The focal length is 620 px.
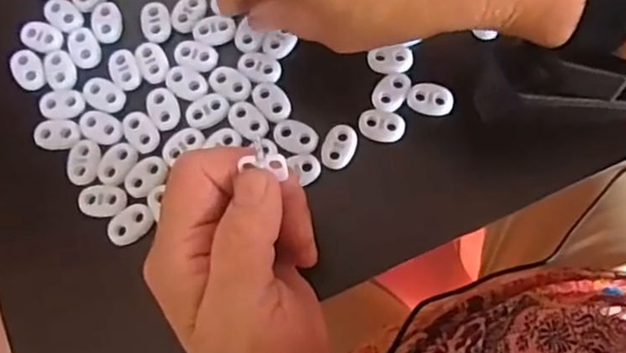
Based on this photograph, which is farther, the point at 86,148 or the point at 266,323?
the point at 86,148

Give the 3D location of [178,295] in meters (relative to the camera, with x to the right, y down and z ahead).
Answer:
(-0.048, 0.042, 0.227)

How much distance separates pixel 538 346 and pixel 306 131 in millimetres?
165

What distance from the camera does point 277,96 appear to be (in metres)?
0.316

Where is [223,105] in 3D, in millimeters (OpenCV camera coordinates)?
(-46, -37, 317)

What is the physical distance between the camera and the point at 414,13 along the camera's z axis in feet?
0.762

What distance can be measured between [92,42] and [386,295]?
34.5 centimetres

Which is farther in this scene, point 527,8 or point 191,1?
point 191,1

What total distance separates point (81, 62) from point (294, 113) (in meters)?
0.115

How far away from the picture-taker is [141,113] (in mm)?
319

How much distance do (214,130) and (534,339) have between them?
0.652 feet

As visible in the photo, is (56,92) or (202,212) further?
(56,92)

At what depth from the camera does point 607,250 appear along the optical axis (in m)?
0.484

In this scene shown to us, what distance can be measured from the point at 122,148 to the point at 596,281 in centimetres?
28.7

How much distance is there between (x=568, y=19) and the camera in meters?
0.223

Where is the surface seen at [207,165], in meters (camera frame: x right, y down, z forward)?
(-0.039, -0.004, 0.234)

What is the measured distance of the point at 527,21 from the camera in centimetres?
22.6

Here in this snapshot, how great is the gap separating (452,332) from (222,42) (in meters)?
0.215

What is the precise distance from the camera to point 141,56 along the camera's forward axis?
32.4 cm

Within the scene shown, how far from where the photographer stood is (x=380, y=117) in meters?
0.309

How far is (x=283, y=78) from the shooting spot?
0.319 meters
